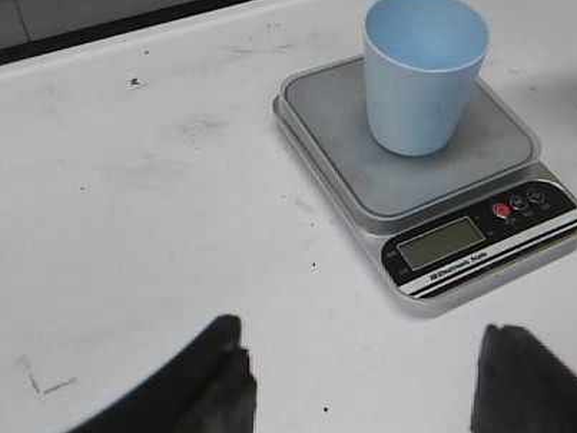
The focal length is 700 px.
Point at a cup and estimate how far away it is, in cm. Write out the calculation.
Position in the image: (427, 39)
Edges: (365, 73), (477, 73)
Apparent size = 477 - 365 = 112 px
True size ~ 6.5 cm
Distance from the camera = focal length * true size / apparent size = 700 * 6.5 / 112 = 40.6 cm
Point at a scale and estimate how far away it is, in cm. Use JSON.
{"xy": [461, 218], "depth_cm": 44.9}
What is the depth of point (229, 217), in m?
0.463
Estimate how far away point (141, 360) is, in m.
0.394
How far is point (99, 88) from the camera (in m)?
0.531
